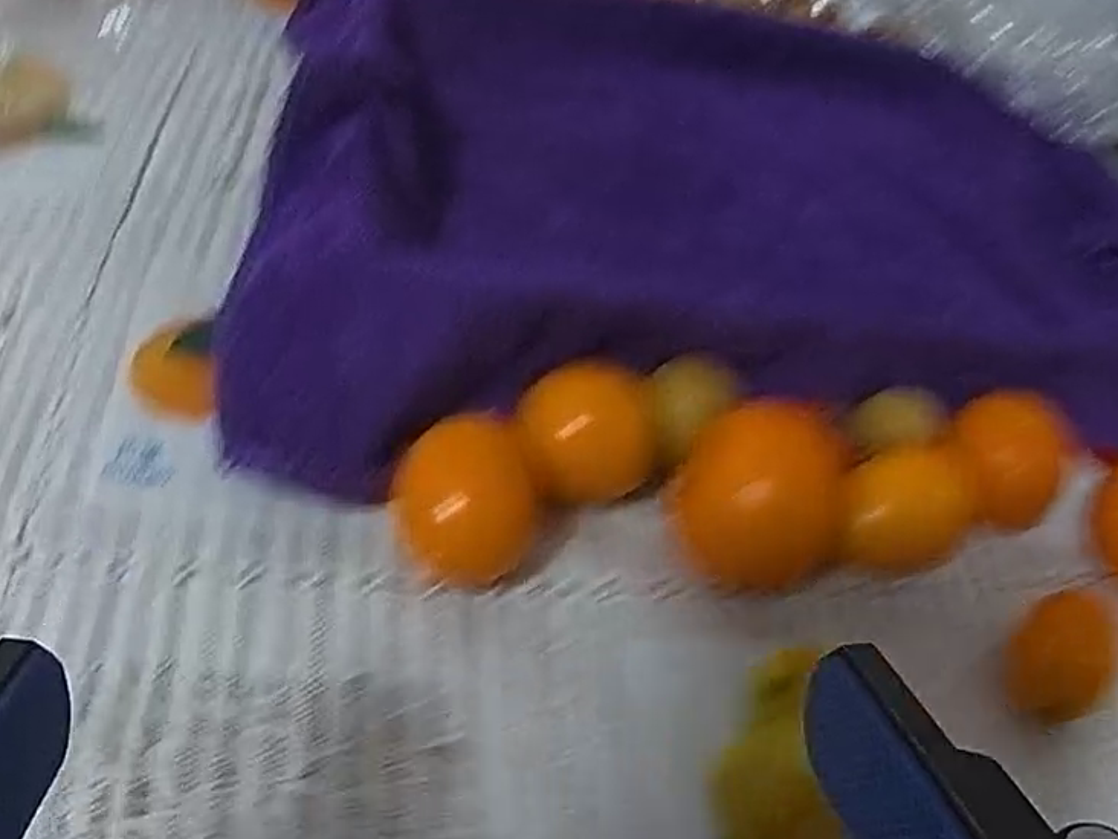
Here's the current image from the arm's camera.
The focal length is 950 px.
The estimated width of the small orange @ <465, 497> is 30 mm.
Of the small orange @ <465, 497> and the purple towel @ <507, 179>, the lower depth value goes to the small orange.
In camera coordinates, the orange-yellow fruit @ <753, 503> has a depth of 192 mm.
